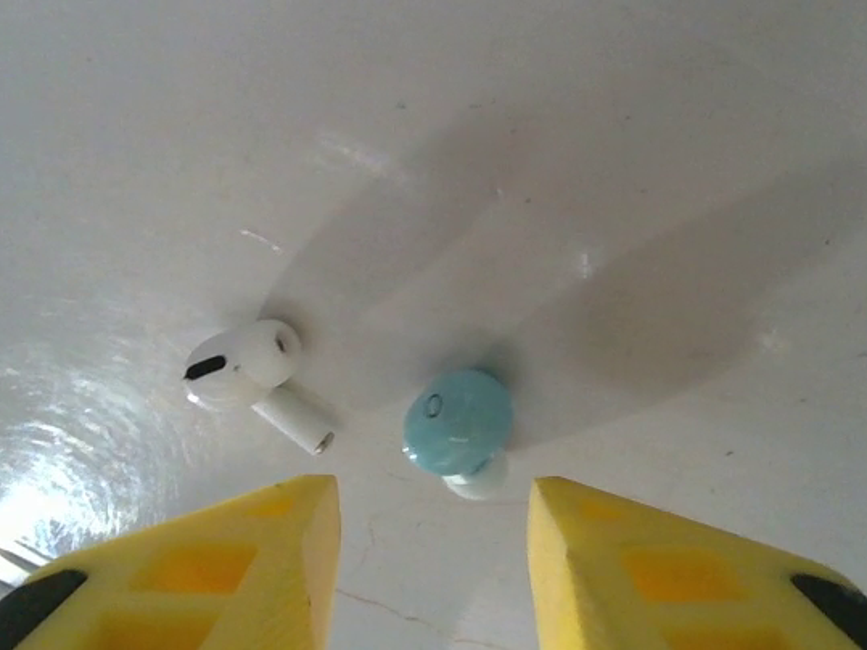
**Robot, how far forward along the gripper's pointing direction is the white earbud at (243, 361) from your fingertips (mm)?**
28

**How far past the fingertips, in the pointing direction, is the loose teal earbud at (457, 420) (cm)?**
1.6

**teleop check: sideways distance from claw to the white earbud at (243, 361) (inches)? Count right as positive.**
-1.4

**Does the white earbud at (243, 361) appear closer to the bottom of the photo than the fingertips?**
no

